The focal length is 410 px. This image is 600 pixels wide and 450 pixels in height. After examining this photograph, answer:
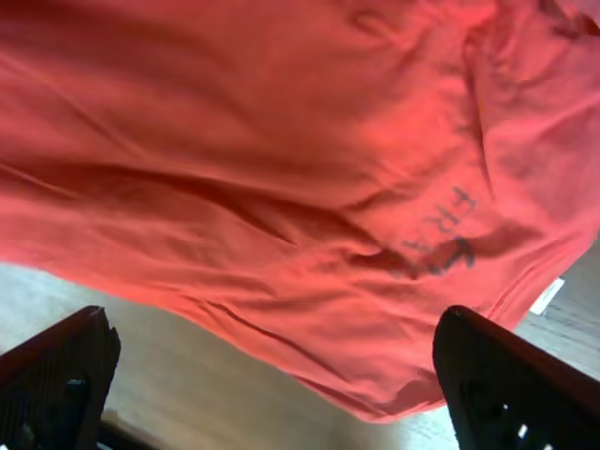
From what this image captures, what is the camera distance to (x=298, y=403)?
40.4 cm

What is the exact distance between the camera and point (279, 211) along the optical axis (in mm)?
354

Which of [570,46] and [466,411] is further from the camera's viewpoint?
[570,46]

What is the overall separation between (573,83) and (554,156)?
0.167ft

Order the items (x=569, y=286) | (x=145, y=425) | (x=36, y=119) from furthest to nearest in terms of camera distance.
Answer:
(x=145, y=425)
(x=36, y=119)
(x=569, y=286)

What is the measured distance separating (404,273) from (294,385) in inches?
6.22

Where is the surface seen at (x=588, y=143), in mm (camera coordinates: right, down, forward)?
(203, -58, 298)

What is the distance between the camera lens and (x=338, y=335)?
0.374m

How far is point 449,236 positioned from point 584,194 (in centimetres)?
9.7

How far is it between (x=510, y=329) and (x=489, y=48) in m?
0.219

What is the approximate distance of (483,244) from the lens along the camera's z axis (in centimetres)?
33.0

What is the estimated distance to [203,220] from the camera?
362 mm

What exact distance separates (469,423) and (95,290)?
1.394 ft

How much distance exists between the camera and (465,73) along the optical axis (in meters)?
0.300

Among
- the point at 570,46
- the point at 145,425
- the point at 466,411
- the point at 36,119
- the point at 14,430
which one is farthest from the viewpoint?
the point at 145,425

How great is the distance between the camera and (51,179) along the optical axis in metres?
0.382

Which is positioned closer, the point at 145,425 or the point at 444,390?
the point at 444,390

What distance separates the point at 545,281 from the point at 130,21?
1.302 ft

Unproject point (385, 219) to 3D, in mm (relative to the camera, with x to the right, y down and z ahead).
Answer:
(70, -5, 341)

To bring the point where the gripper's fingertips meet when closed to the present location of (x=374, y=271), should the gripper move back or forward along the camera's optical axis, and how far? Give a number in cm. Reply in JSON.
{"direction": "forward", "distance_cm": 26.0}

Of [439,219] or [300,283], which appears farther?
[300,283]

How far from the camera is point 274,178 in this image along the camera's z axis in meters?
0.349

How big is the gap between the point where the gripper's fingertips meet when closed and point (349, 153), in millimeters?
259

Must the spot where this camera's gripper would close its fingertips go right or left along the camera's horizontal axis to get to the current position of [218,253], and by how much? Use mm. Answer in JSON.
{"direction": "left", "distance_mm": 68}

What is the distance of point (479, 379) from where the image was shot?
8.1 cm

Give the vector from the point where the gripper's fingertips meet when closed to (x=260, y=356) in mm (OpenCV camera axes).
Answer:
(-33, 95, 301)

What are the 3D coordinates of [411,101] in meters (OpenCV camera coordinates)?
(0.083, -0.093, 0.310)
